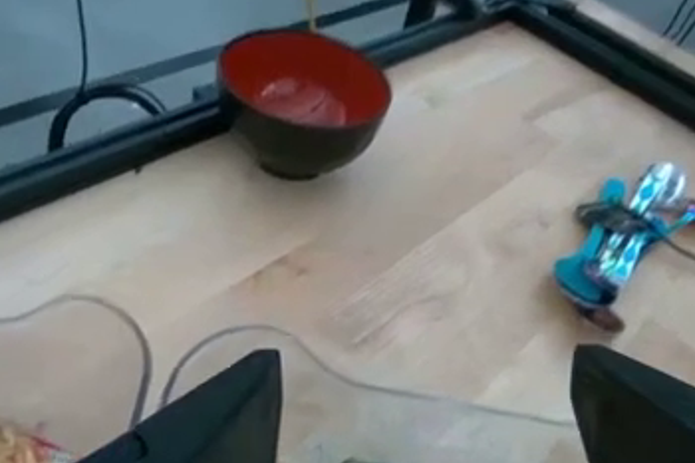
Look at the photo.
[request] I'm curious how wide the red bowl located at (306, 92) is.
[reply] 4.2in
